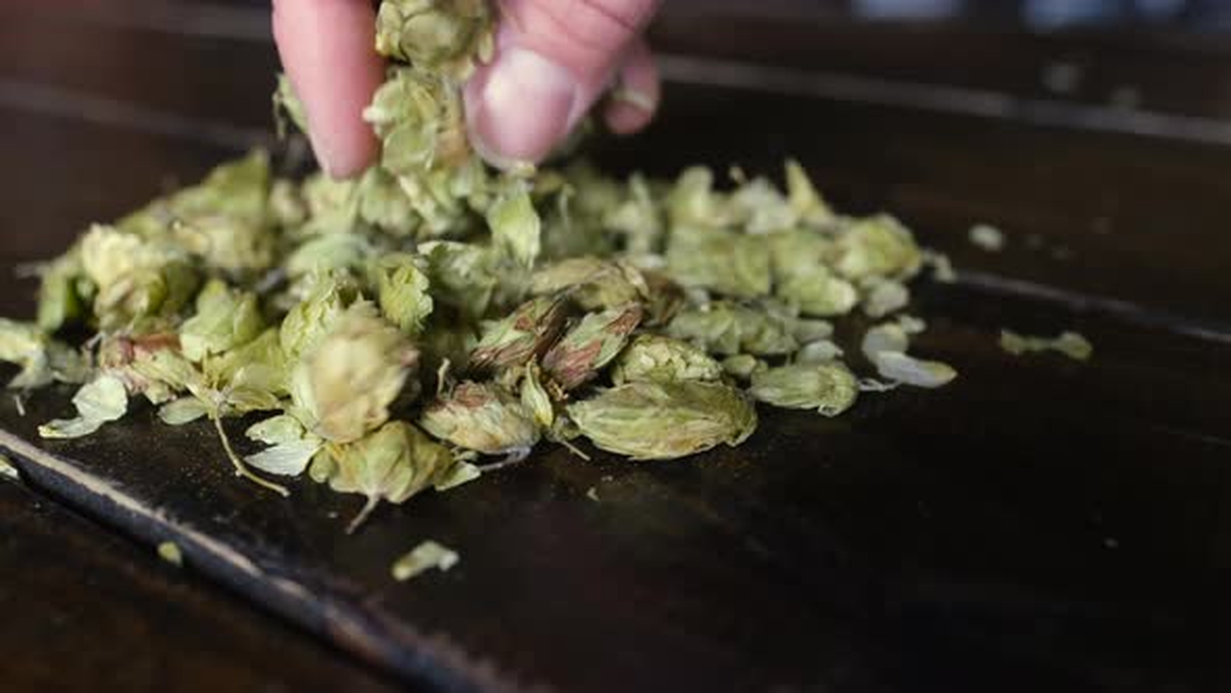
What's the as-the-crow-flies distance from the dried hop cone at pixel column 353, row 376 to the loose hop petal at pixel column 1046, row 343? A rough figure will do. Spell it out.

fourteen centimetres

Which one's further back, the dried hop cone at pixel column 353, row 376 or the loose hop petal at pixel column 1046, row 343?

the loose hop petal

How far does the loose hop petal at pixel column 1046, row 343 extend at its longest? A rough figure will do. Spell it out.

two centimetres

